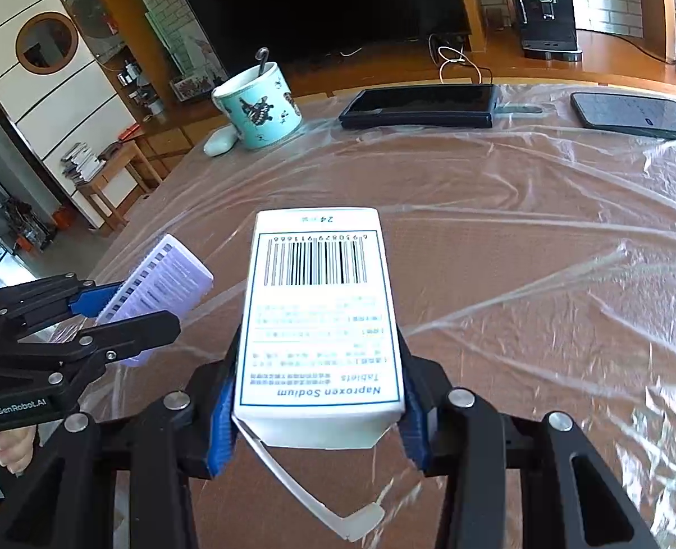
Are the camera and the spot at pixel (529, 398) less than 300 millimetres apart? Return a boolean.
True
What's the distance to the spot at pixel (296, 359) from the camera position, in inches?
Around 3.6 inches.
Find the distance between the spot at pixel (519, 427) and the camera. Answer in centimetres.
Around 7.6 centimetres.
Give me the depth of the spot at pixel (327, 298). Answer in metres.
Around 0.102 metres.
